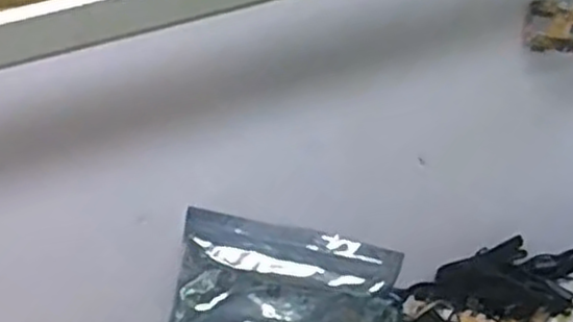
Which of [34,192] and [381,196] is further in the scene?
[381,196]

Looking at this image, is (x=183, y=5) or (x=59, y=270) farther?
(x=59, y=270)

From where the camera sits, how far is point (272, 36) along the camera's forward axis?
663 mm

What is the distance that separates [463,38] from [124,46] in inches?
12.08

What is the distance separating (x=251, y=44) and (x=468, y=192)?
0.291m

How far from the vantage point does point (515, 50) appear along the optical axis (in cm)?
74.5

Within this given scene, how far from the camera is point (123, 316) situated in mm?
735

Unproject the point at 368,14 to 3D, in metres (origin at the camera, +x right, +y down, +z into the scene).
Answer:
(0.071, -0.127, 0.680)

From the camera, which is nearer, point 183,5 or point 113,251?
point 183,5

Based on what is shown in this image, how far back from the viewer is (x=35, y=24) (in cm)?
60.2

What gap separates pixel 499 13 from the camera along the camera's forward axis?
2.366 feet

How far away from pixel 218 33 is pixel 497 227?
38.1 centimetres

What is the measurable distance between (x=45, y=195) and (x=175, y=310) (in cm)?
15.6

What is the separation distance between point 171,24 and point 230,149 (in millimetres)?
123

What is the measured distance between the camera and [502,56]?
2.446 feet

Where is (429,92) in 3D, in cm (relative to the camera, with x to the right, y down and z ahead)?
(13.6, -6.5, 73.6)

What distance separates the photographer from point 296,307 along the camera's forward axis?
715mm

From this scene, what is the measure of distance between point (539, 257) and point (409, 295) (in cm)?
16.0

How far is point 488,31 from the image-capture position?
28.62 inches

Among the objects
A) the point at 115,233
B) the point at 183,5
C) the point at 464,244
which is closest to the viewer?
the point at 183,5

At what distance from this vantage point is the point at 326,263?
0.697 meters

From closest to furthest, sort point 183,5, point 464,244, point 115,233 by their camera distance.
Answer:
point 183,5 → point 115,233 → point 464,244

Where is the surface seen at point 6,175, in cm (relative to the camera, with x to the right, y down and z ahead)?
(-23.1, 1.3, 66.2)
